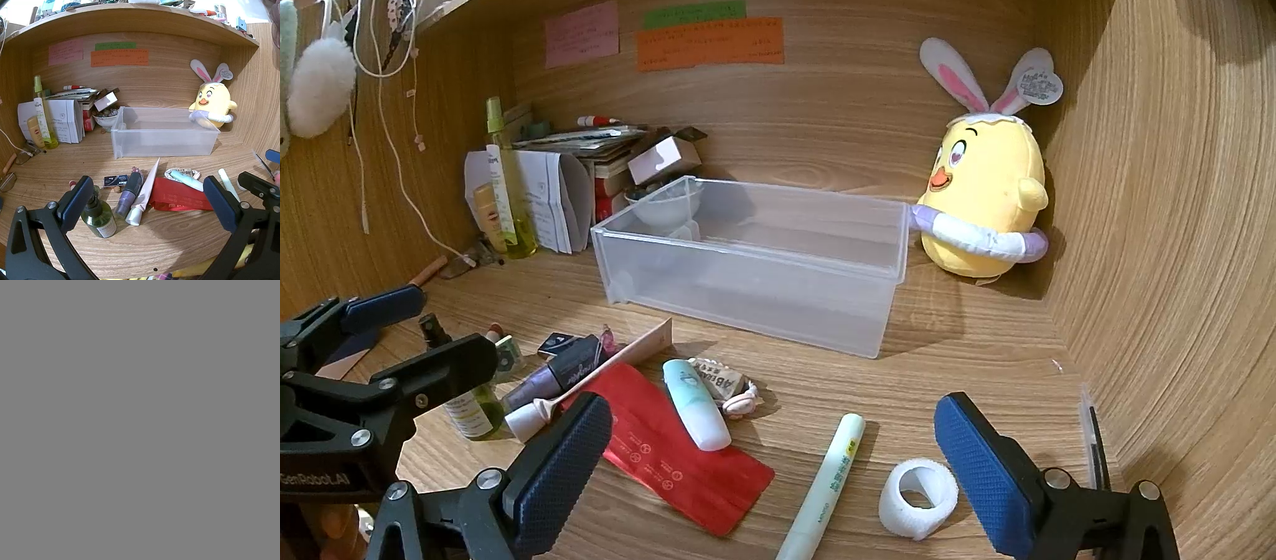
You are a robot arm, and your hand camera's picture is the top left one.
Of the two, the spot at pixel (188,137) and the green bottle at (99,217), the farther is the spot at pixel (188,137).
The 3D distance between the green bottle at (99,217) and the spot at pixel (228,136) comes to 18.6 in.
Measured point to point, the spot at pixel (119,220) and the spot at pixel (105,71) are 17.2 in apart.
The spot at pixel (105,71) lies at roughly 16.0 in from the camera.
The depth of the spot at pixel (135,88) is 18.3 in.
